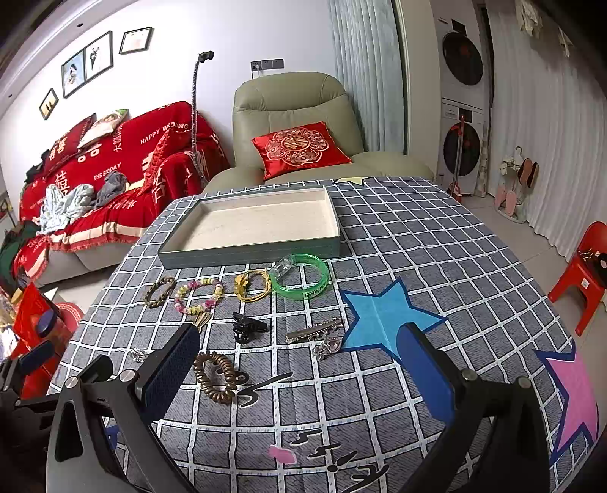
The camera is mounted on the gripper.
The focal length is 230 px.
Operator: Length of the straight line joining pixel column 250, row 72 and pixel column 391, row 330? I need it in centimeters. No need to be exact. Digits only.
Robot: 195
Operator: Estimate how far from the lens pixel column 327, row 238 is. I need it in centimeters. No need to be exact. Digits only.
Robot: 31
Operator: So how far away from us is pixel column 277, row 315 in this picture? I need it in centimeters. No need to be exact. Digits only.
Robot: 26
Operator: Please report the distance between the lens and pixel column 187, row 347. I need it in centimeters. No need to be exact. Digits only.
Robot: 9
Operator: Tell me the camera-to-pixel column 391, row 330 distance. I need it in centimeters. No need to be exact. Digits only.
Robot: 23
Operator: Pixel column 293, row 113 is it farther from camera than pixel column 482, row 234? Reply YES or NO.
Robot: YES
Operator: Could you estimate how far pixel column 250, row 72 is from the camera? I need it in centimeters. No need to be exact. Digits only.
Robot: 135
